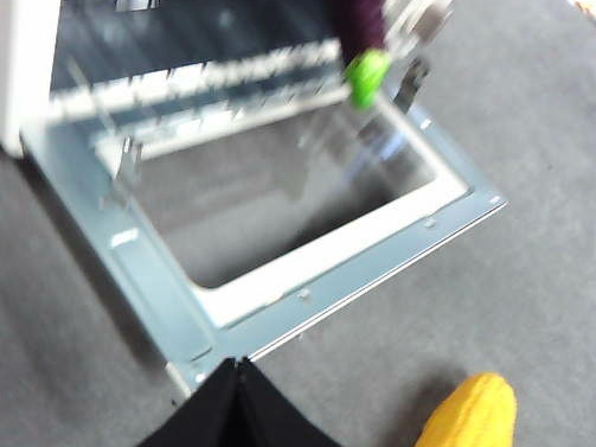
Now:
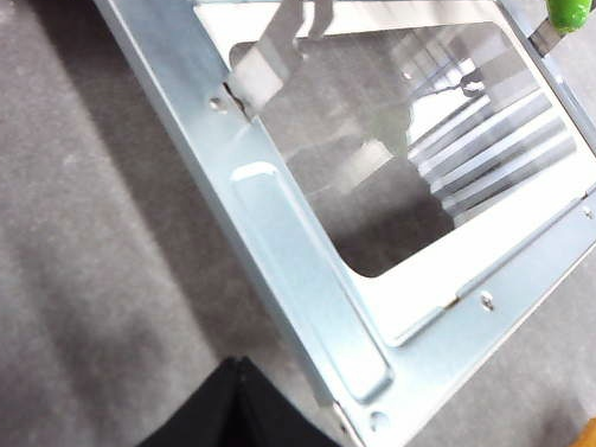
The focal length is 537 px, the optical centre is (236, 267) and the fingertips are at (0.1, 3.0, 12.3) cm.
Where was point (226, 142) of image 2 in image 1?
[109, 225]
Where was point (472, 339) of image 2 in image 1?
[287, 321]
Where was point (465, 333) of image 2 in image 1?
[281, 318]
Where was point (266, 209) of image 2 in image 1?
[132, 259]
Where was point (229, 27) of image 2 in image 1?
[117, 156]
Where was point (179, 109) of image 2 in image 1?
[78, 212]
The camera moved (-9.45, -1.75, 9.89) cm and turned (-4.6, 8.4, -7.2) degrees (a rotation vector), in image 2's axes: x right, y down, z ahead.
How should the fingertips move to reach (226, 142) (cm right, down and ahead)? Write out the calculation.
In image 1: (109, 225)
Lens distortion: small
With the camera's turn undone = (109, 225) rotated by (4.6, -8.4, 7.2) degrees = (30, 157)
Parallax in x = 30 - 226 = -196 px
Pixels from centre = 30 - 236 = -206 px
Depth = (focal length * move right - pixels from centre * move ahead) / parallax = (537 * (-9.45) - (-206) * 9.89) / (-196) = (-5074.65 - (-2037.34)) / (-196) = -3037.31 / (-196) = 15.5 cm
Right of the camera = (x - centre x) * depth / focal length = (226 - 236) * 15.5 / 537 = -0.3 cm
Down from the camera = (y - centre y) * depth / focal length = (142 - 267) * 15.5 / 537 = -3.6 cm
Offset = (right, down, depth) - fingertips = (-0.3, -3.6, 15.5) - (0.1, 3.0, 12.3) = (-0.4, -6.6, 3.2) cm
Between the fingers? no
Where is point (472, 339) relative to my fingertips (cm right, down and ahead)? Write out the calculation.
In image 1: (287, 321)
Lens distortion: small
With the camera's turn undone = (287, 321) rotated by (4.6, -8.4, 7.2) degrees = (204, 279)
Parallax in x = 204 - 472 = -268 px
Pixels from centre = 204 - 236 = -32 px
Depth = (focal length * move right - pixels from centre * move ahead) / parallax = (537 * (-9.45) - (-32) * 9.89) / (-268) = (-5074.65 - (-316.48)) / (-268) = -4758.17 / (-268) = 17.8 cm
Right of the camera = (x - centre x) * depth / focal length = (472 - 236) * 17.8 / 537 = 7.8 cm
Down from the camera = (y - centre y) * depth / focal length = (339 - 267) * 17.8 / 537 = 2.4 cm
Offset = (right, down, depth) - fingertips = (7.8, 2.4, 17.8) - (0.1, 3.0, 12.3) = (7.7, -0.6, 5.5) cm
Between the fingers? no
